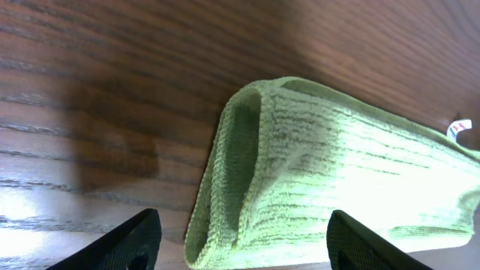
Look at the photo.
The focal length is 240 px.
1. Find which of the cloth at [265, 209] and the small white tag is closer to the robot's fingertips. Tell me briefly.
It's the cloth.
